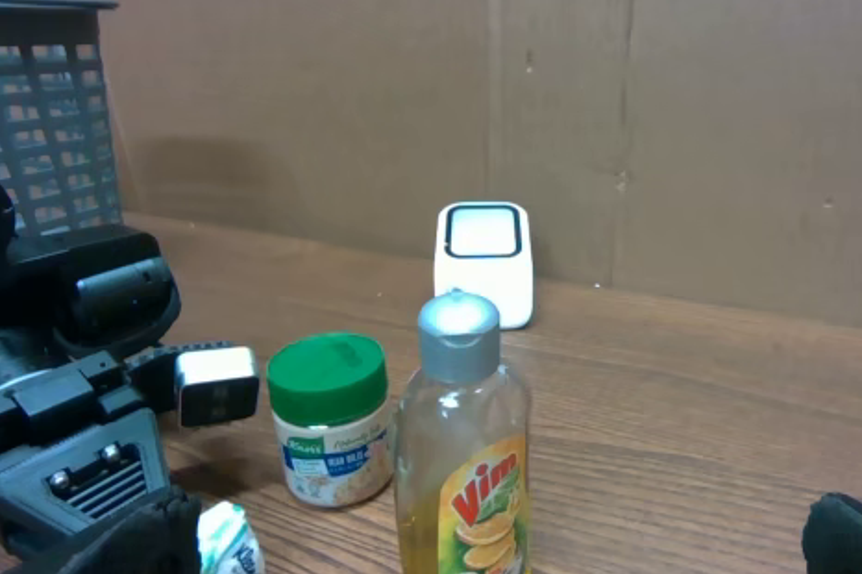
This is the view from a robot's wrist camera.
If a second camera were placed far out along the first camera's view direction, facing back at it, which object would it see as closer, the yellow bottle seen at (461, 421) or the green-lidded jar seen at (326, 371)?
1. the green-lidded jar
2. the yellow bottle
1.
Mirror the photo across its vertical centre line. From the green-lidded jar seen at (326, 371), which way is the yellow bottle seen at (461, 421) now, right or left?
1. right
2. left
2.
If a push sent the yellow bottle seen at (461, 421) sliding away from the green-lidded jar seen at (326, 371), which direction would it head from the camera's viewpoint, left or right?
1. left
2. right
2.
